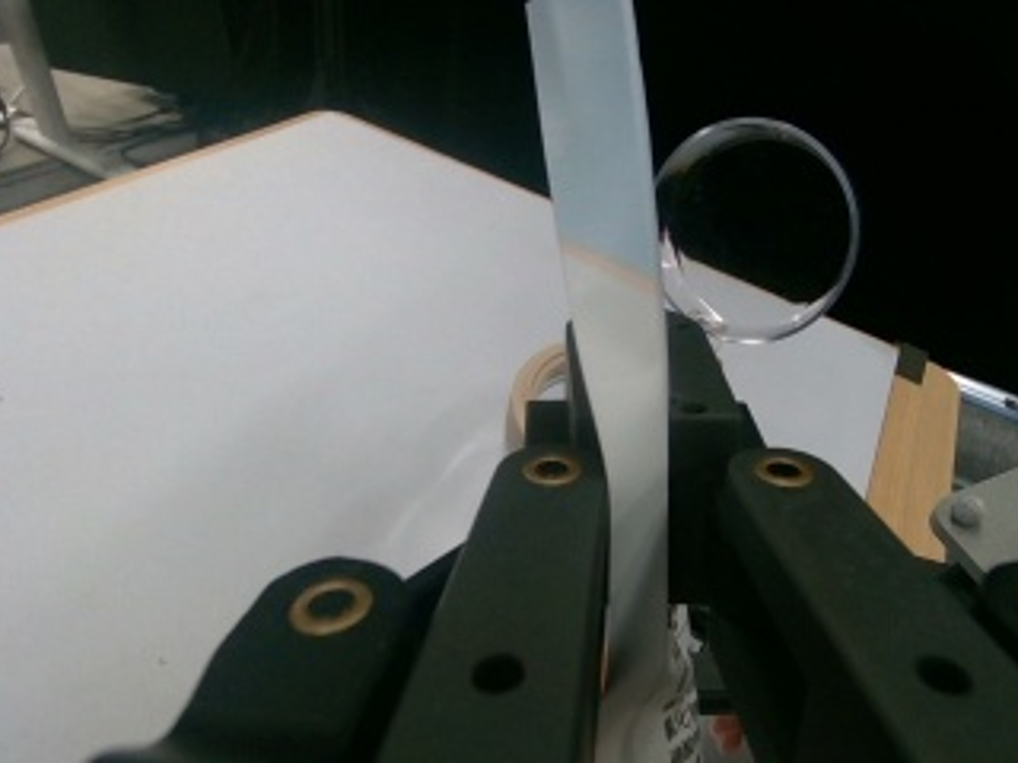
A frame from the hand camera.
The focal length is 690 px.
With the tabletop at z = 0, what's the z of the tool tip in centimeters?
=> The drop is 19.1 cm.
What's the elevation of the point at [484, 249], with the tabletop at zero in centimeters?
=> It's 0.0 cm up.
